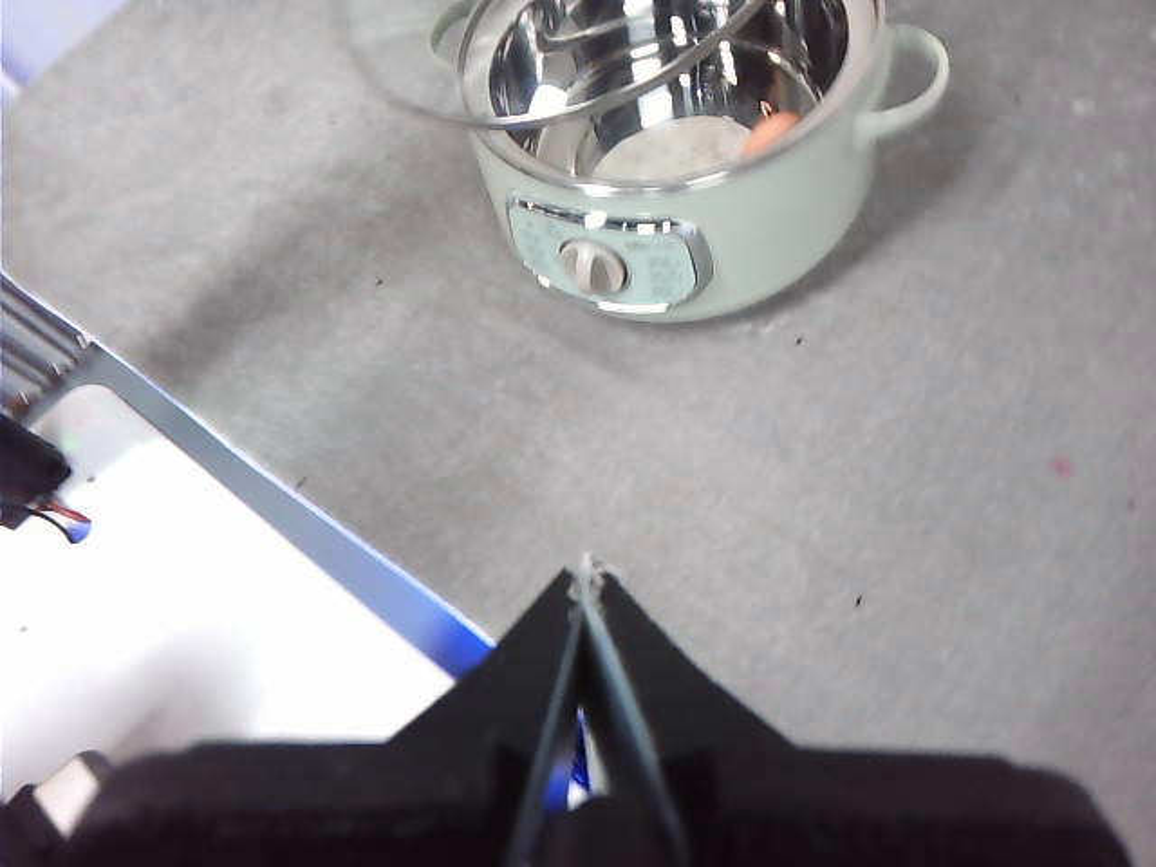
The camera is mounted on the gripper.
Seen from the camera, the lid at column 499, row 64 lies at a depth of 48 cm.
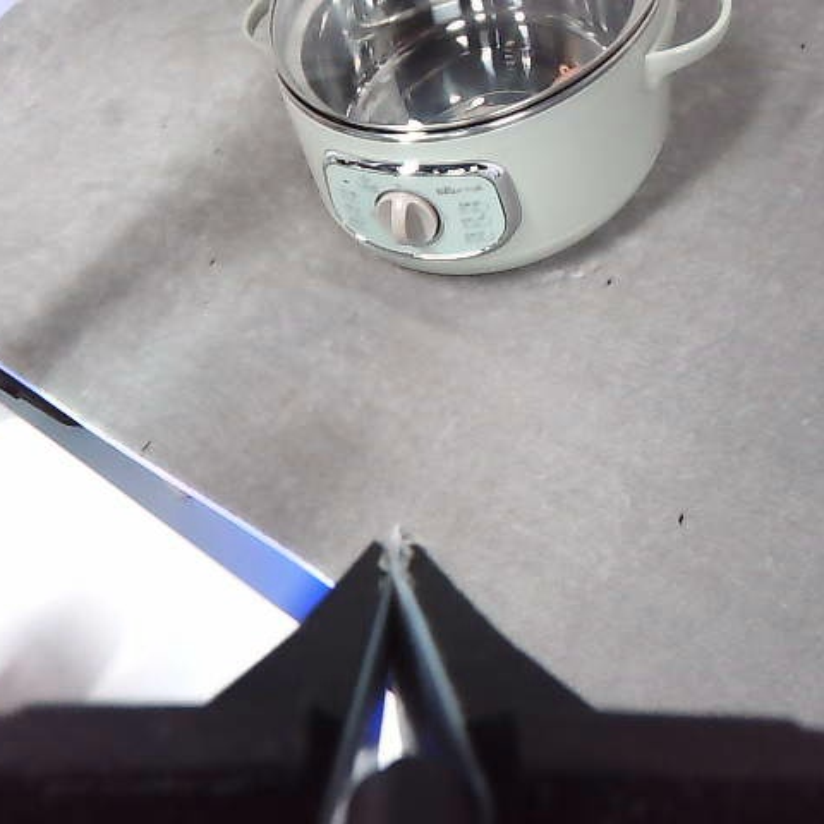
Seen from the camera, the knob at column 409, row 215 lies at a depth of 44 cm.
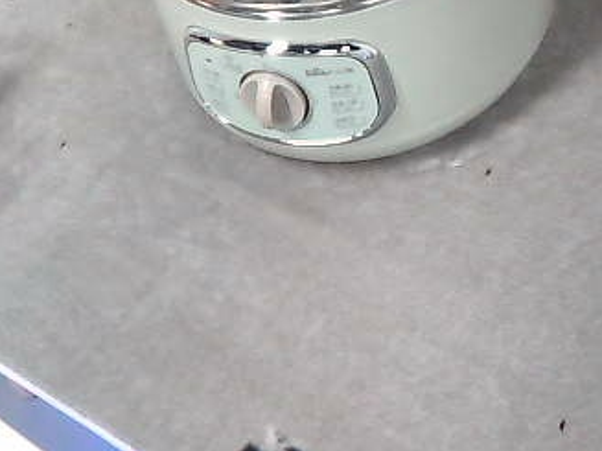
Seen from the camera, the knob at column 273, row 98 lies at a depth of 44 cm.
